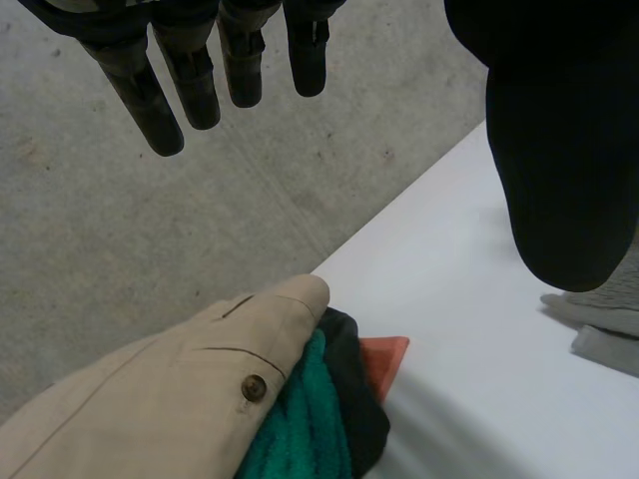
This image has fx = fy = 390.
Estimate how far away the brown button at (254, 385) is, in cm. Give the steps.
Physical size ≈ 1.5 cm
Edges: (254, 374), (254, 401)
Size in pixels = 401 - 374 = 27 px
Depth = focal length · physical size / size in pixels = 390 · 1.5 / 27 = 21.7 cm
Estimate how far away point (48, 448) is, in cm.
22.2
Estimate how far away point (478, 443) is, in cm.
23.6
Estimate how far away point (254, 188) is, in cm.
65.2
